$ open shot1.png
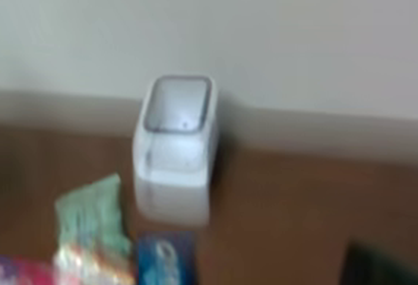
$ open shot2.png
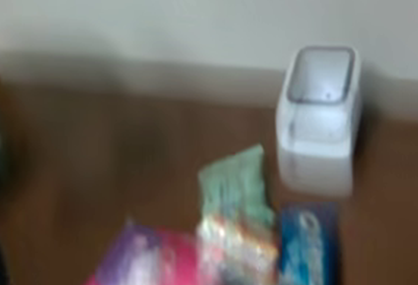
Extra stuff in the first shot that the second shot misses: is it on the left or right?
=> Right.
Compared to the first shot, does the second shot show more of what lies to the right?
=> No.
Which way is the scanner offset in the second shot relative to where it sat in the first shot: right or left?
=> Right.
